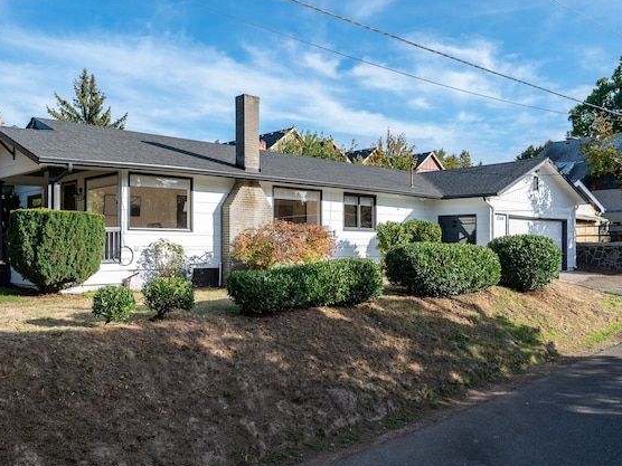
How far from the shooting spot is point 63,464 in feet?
13.9

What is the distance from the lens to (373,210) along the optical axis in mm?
18623

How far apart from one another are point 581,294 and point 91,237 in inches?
488

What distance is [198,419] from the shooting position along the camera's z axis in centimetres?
528

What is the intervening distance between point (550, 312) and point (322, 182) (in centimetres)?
749

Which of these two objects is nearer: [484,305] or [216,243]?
[484,305]

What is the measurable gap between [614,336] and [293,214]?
9102 mm

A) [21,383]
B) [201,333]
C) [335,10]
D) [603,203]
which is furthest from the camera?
[603,203]

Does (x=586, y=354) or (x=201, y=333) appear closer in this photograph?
(x=201, y=333)

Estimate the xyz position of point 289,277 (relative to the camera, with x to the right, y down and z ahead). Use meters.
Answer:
(-0.34, 0.70, 8.09)

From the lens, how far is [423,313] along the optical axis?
966cm

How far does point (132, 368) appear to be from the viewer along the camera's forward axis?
18.5ft

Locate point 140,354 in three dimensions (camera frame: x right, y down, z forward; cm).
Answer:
(-196, 140, 590)

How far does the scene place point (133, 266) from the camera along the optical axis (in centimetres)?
1263

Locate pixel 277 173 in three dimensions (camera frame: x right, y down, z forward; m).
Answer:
(-0.99, -1.77, 15.54)

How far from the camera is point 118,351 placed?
5839 millimetres

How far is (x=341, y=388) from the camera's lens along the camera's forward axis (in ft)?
21.8

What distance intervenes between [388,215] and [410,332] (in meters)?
10.7

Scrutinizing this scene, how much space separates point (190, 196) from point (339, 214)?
5.53m

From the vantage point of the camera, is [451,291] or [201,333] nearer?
[201,333]

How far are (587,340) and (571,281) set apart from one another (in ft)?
26.4

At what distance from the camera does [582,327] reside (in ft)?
38.1

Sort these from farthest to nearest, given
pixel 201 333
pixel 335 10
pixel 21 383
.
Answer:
pixel 335 10 > pixel 201 333 > pixel 21 383
